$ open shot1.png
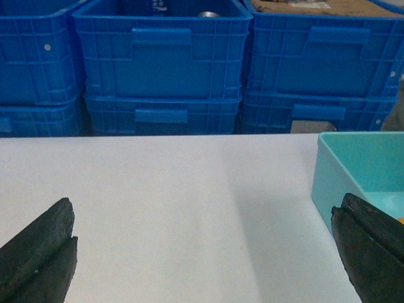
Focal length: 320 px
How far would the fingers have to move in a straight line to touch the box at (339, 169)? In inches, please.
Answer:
12.8 in
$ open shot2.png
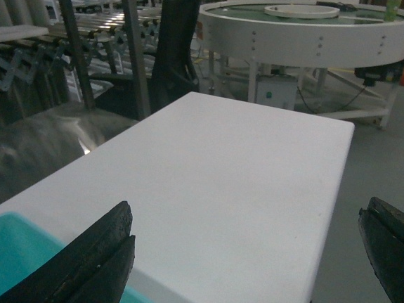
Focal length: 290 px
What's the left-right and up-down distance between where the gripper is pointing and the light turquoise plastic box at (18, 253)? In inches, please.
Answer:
Left by 9.5 in and down by 8.0 in
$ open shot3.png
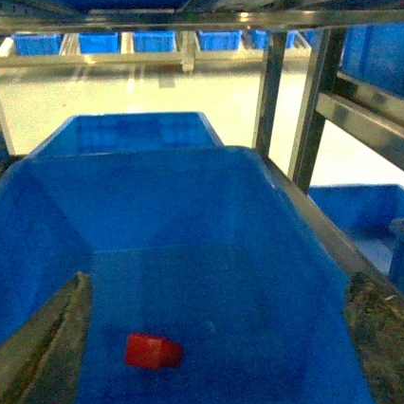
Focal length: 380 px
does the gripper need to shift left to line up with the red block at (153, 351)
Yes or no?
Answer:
Yes
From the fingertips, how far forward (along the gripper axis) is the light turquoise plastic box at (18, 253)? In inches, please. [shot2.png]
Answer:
5.4 in
